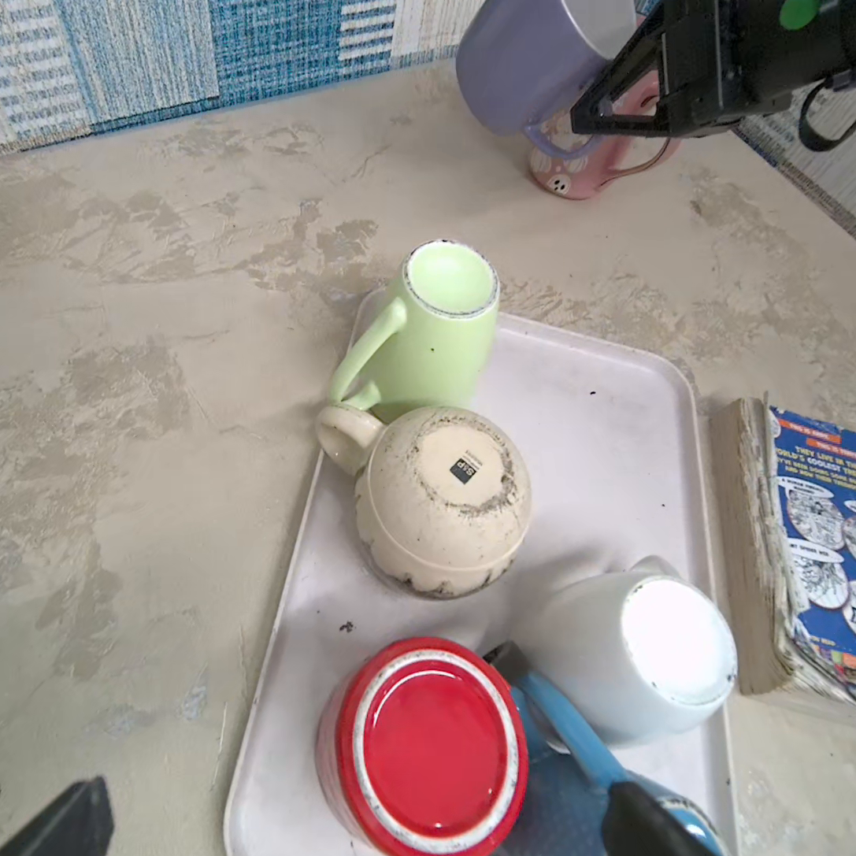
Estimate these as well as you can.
Which horizontal direction in the image must a gripper holding the red mug @ column 436, row 753 go to deliver it to the book, right or left?
Answer:
right
Does the book sit sideways between the cream mug @ column 448, row 508 and the image's left edge?
Answer:
no
Suppose you list the objects from nearest to farthest relative to the camera. Is the book listed later than the red mug @ column 436, row 753?
Answer:
yes
Laying a cloth over one half of the frame, left or right, which half leaves the part of the tray @ column 596, row 425 uncovered?
Answer:
left
With view-space z negative in front of the camera, would the book or the red mug @ column 436, row 753 have a z of greater magnitude? Answer the red mug @ column 436, row 753 or the book.
Answer:
the book
